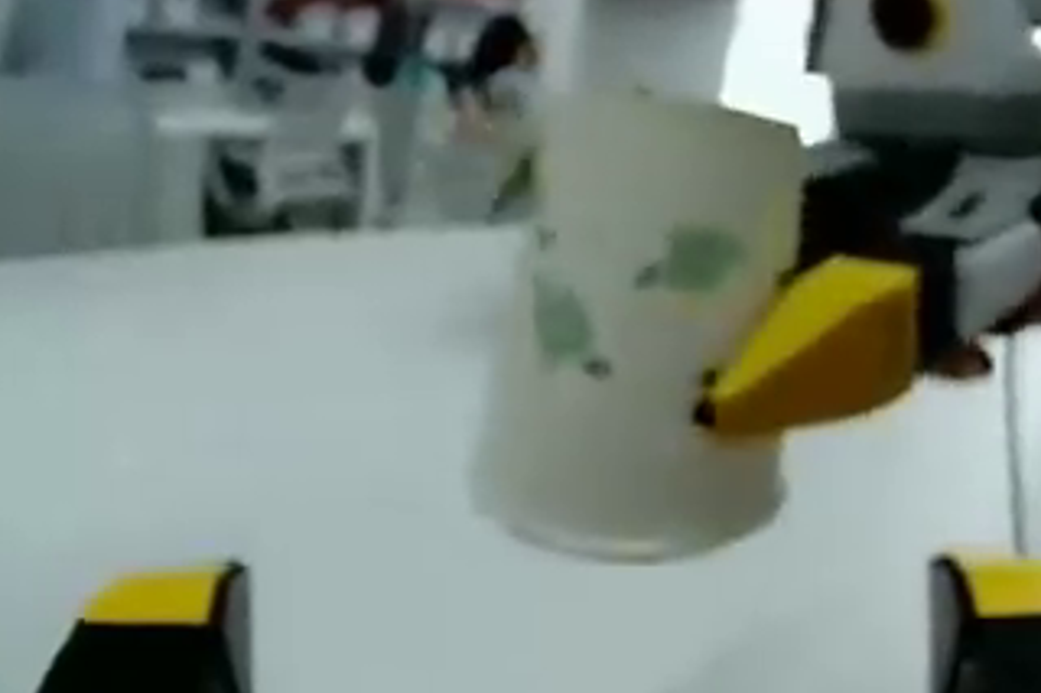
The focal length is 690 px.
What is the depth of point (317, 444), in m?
0.537
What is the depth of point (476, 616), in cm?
38.1
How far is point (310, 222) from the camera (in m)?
2.846
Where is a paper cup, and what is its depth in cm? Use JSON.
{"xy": [665, 235], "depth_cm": 11.8}
